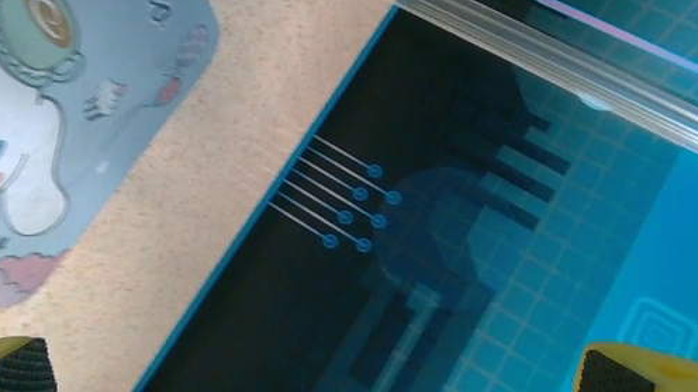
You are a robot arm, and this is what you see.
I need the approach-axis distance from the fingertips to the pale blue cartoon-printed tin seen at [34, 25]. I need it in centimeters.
7 cm

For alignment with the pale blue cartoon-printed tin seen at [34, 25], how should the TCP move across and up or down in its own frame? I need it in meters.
0.07 m left, 0.04 m up

